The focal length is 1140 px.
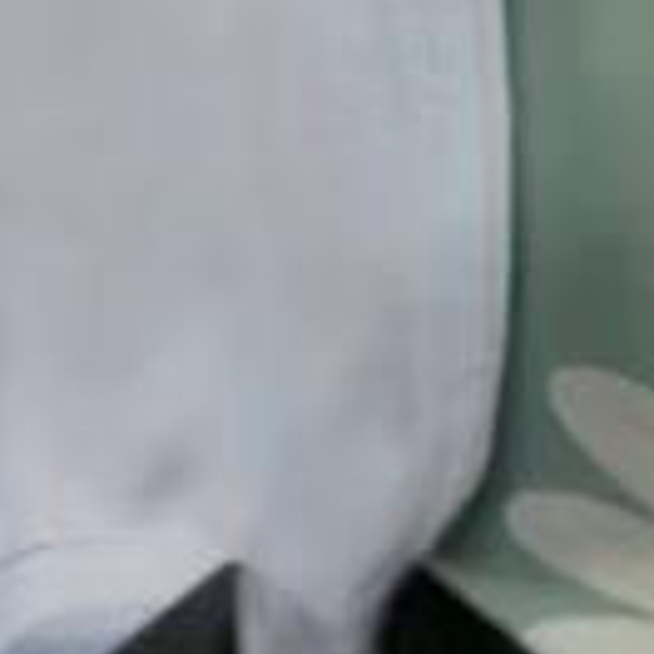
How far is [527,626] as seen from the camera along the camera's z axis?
6.27 inches

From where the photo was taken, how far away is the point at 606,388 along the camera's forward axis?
140mm

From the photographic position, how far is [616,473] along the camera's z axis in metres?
0.14

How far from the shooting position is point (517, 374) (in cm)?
14.5

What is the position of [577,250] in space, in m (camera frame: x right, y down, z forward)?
(0.030, -0.009, 0.135)

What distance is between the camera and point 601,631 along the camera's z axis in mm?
154

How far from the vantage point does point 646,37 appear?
0.403 feet

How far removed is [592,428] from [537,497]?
1.4 cm

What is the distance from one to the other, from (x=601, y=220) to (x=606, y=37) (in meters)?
0.02

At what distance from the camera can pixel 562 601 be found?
0.15m

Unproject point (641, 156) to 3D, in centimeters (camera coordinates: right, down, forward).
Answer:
(3.5, -1.9, 12.8)

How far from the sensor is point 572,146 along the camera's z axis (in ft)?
0.43

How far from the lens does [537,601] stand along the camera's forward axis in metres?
0.16

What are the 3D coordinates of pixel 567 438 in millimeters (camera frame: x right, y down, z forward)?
(31, 14, 145)
